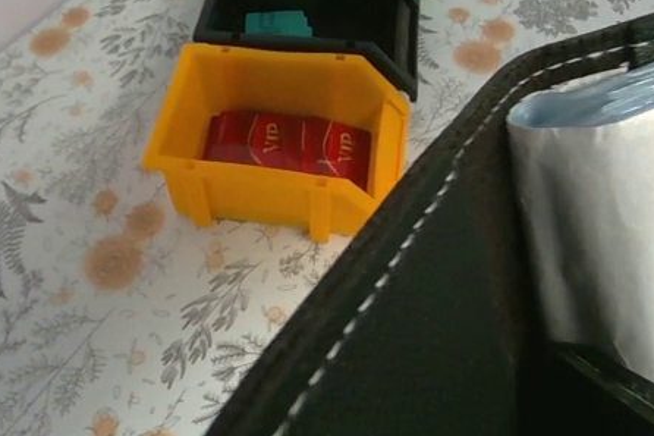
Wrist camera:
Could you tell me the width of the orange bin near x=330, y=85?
about 12.8 cm
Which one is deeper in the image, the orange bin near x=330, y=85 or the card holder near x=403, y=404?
the orange bin
